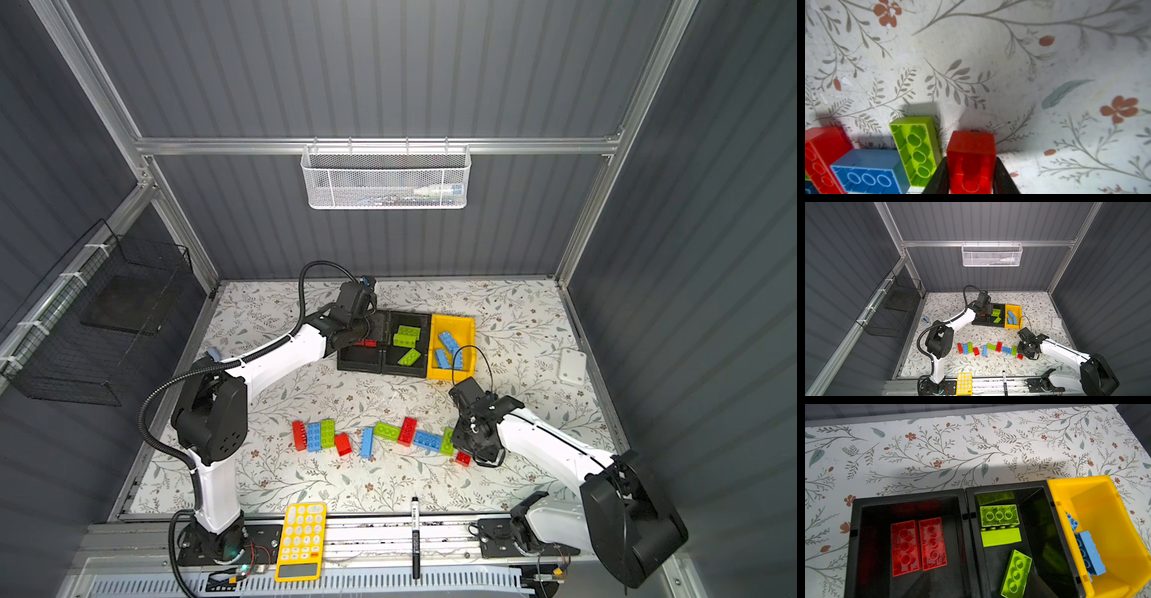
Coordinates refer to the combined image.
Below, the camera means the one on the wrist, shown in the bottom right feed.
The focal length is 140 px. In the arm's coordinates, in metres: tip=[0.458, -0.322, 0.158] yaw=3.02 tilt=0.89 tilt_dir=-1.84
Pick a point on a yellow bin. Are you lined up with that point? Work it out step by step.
Yellow bin: at (1093, 494)
Spot straight below the gripper: (967, 573)
Offset right in the image ≈ 0.215 m
Offset up in the image ≈ 0.110 m
Image right, in the arm's axes = (cos(yaw), sin(yaw)) = (cos(3.02), sin(3.02)) = (-0.993, 0.121)
Image up, in the arm's axes = (-sin(yaw), cos(yaw)) = (-0.121, -0.993)
Move = offset right × image right + offset up × image up = 0.215 × (-0.993, 0.121) + 0.110 × (-0.121, -0.993) = (-0.227, -0.083) m
Target = tip + move = (0.458, -0.322) + (-0.227, -0.083) = (0.231, -0.405) m
Distance to move = √((-0.227)² + (-0.083)²) = 0.242 m
Lined up (within 0.02 m)? 0.242 ≥ 0.02, so no
